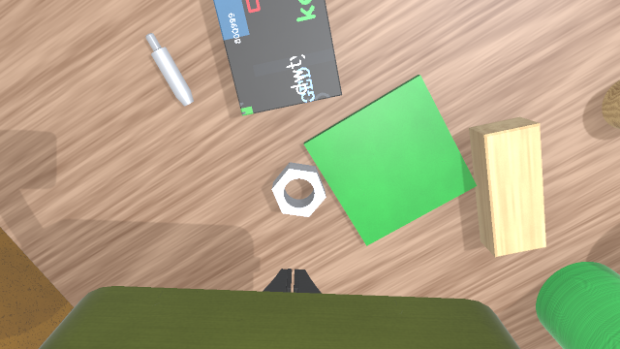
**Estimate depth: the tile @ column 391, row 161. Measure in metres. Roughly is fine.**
Around 0.29 metres

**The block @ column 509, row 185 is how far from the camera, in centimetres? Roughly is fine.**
Around 28 centimetres

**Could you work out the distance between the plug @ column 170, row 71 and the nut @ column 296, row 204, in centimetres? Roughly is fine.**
Around 12 centimetres

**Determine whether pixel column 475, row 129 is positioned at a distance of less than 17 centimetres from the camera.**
No

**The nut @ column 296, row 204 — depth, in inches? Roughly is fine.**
Around 12 inches

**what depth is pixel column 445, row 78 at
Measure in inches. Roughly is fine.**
Around 11 inches

